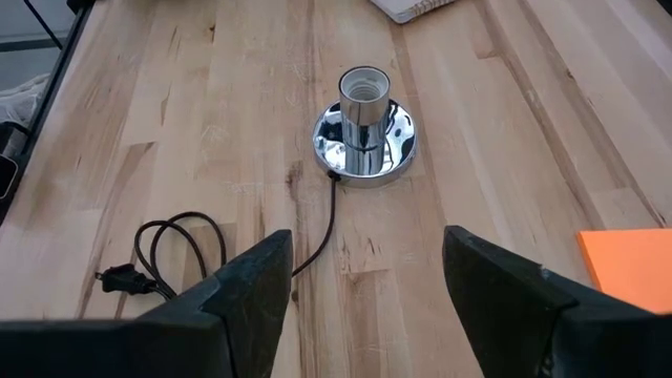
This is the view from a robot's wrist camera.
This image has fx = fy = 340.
How far does the bare socket at pixel (364, 123) lie from the point of view of this shot? Answer: 28.7 cm
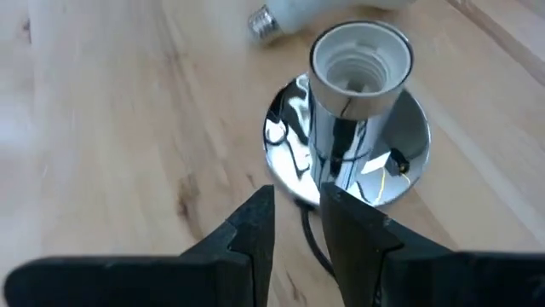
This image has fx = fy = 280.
How far does the point at (377, 27) lie from the point of view of this shot? Answer: 11.3 cm
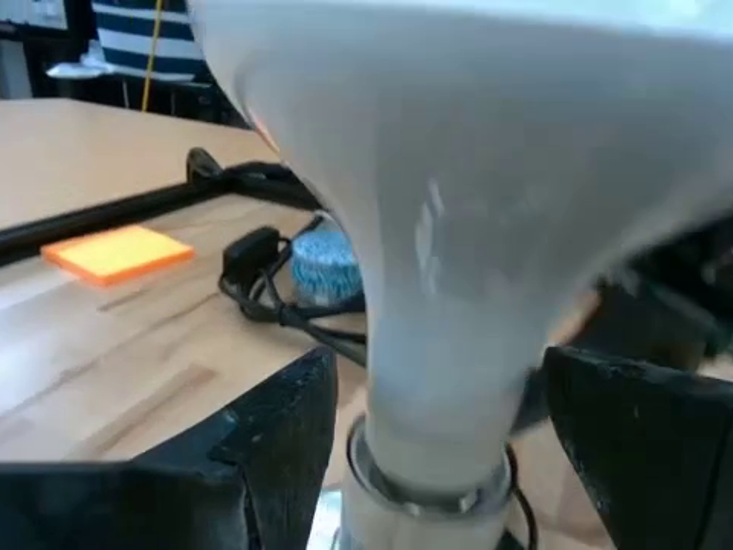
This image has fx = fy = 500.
How far does the point at (541, 67) lie from the point of view of this shot? Answer: 5.9 cm
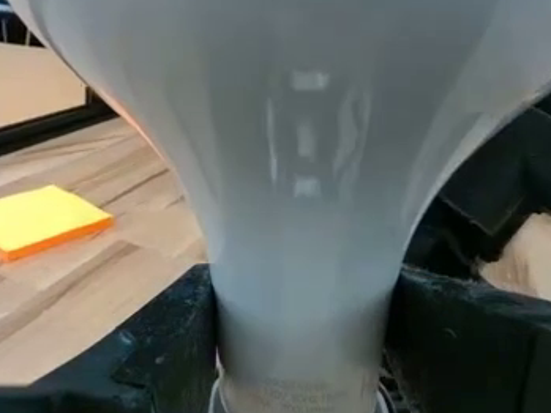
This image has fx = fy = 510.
How far does the white lightbulb at pixel (329, 100) lie from the point of view of this shot? Answer: 6.0 cm
